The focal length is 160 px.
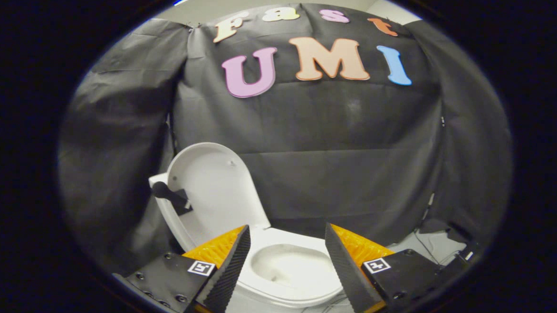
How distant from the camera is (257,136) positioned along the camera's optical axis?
2.381 ft

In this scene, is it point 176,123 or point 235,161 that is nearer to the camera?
point 235,161

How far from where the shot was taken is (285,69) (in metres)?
0.610

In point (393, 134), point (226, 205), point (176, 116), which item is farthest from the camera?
point (176, 116)

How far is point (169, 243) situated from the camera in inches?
16.89

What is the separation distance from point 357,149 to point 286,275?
0.660 metres

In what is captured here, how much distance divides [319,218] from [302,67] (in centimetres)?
85.4

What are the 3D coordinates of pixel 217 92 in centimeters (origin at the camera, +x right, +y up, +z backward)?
(-31.8, 38.4, -70.6)

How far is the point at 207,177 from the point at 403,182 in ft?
2.933

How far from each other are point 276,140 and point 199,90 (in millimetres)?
548

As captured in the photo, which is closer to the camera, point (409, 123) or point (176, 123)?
point (409, 123)

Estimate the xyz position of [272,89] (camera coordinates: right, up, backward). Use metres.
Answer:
(-0.034, 0.356, -0.652)

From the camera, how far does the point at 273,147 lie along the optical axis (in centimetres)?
72.4

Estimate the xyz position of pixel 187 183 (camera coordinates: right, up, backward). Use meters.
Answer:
(-0.254, -0.079, -0.377)

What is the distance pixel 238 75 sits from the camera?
65.7 centimetres

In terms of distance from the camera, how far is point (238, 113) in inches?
28.15

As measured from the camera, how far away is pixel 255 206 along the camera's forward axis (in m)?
0.582

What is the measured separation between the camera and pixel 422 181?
559 millimetres

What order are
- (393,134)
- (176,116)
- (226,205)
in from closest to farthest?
(226,205) → (393,134) → (176,116)

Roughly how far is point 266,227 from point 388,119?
2.566 feet

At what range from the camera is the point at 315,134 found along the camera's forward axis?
0.673 meters

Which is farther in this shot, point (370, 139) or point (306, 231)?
point (306, 231)

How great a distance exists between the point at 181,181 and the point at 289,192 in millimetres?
517
